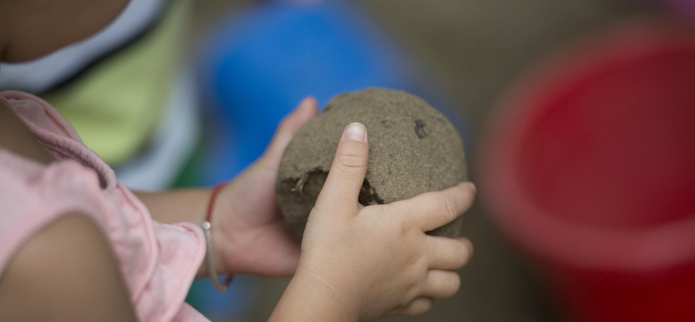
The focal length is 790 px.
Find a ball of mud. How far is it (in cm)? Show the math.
Location: (391, 153)
Opposite edges: (280, 169), (462, 141)
Size in pixels = √((462 − 280)² + (169 − 141)²) = 184 px
Actual size ≈ 7.5 cm
Distance from the camera = focal length × actual size ÷ size in pixels = 790 × 7.5 ÷ 184 = 32.2 cm
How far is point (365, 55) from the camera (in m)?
0.490
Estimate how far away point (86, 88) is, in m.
0.411
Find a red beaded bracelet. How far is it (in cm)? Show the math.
Location: (209, 244)
Opposite edges: (213, 189), (217, 291)
Size in pixels = √((217 − 213)² + (291 − 189)²) = 102 px
Actual size ≈ 4.9 cm
Distance from the camera = focal length × actual size ÷ size in pixels = 790 × 4.9 ÷ 102 = 38.0 cm
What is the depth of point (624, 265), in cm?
39.9
